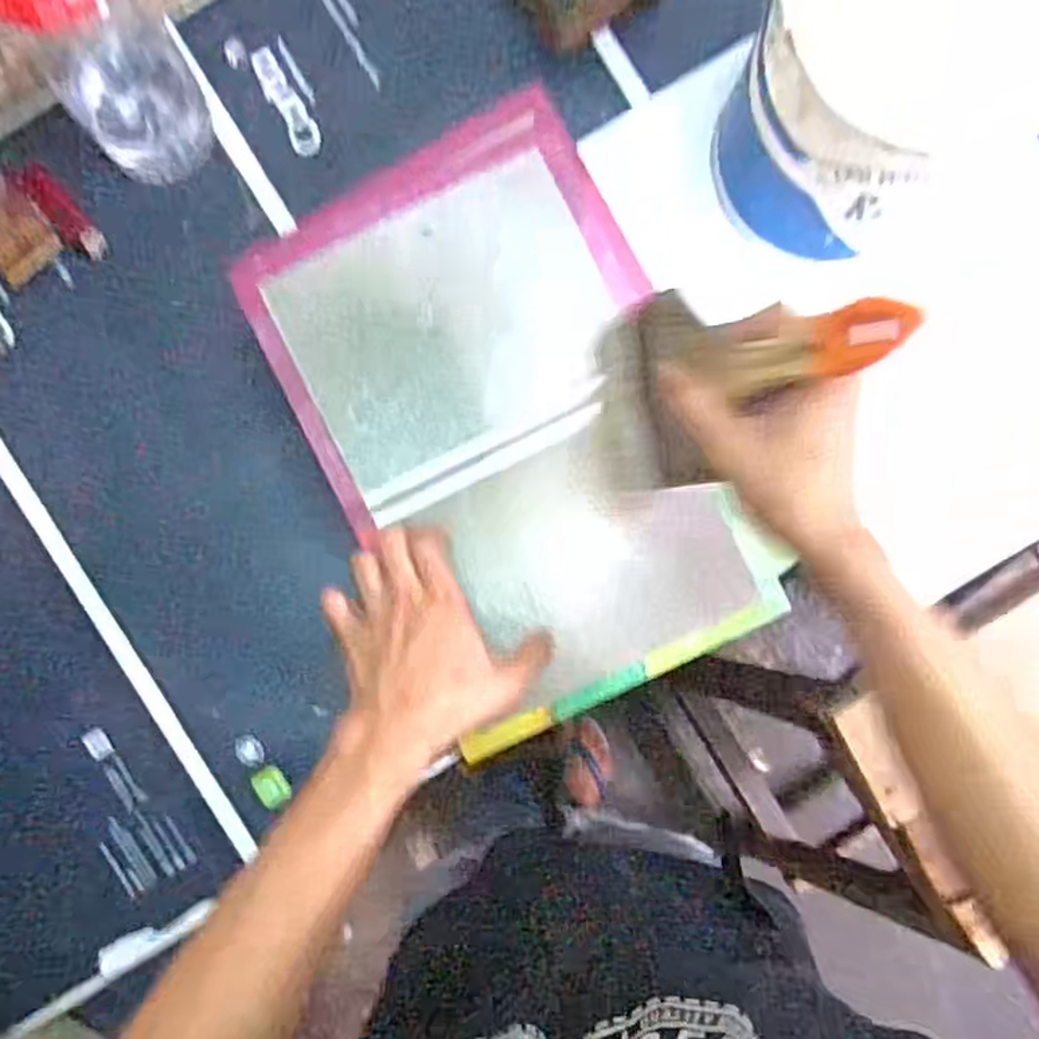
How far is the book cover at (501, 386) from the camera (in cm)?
57.1
